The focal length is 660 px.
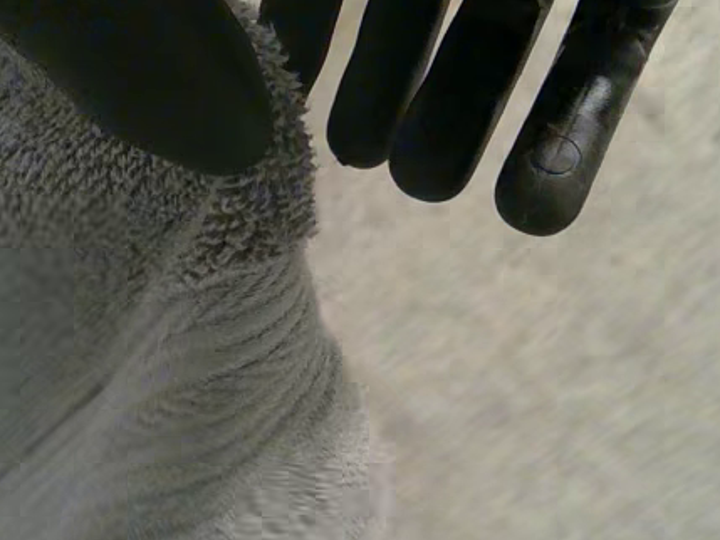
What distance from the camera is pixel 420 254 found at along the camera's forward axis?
0.701 m

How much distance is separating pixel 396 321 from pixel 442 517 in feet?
0.692

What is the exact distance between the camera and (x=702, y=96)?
0.626 m

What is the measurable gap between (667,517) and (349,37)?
1.901ft

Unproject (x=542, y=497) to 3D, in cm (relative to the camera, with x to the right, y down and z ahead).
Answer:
(18.4, 22.9, 69.4)

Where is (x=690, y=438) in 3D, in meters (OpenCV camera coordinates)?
(0.317, 0.161, 0.657)

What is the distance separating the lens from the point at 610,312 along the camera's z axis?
0.663 m

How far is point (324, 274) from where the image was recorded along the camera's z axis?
72.7cm

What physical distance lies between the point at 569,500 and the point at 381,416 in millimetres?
204

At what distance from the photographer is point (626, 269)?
0.656m

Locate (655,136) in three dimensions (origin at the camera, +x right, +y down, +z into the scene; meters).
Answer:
(0.285, -0.129, 0.639)

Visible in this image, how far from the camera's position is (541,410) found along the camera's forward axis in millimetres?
687

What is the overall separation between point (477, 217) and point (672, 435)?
0.281 m

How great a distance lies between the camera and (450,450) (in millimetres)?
712

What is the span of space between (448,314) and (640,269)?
19.2 centimetres

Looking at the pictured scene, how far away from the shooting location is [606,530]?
0.683 metres

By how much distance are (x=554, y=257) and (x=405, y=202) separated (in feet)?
0.528

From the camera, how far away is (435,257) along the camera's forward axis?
27.46 inches
